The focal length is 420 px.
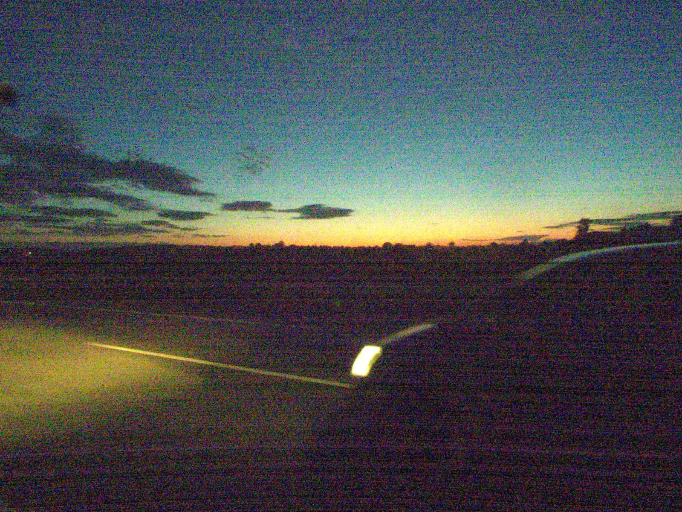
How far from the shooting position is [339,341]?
27.1ft

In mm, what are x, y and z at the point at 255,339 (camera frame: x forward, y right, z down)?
(8374, -1746, 1627)

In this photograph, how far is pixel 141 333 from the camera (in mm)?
9234

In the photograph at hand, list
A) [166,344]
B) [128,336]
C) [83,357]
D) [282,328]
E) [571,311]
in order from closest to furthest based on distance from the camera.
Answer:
[571,311] → [83,357] → [166,344] → [128,336] → [282,328]

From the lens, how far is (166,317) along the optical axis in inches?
472

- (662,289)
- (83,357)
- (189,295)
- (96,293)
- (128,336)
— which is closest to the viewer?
(662,289)

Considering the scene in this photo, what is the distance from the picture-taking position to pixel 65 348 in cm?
750

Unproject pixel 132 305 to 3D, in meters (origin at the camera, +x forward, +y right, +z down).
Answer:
(15.48, -7.92, 1.80)

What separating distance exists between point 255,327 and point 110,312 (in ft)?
20.6

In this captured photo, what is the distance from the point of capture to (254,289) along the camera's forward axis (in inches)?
642

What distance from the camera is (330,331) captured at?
943 centimetres

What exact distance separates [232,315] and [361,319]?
3.97 m

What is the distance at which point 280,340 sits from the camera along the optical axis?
27.5ft

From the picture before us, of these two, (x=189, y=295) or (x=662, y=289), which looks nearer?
(x=662, y=289)

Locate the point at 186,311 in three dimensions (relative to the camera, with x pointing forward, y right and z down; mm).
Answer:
(13512, -5117, 1743)

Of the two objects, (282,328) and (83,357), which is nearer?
(83,357)

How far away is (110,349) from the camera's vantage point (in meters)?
7.30

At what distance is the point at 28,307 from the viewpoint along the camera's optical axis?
581 inches

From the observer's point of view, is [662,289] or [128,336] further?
[128,336]

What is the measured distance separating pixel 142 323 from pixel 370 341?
635 cm

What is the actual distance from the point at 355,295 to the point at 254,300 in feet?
14.2

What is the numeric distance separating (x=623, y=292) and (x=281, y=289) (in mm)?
14194

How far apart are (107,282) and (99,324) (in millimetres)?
13101
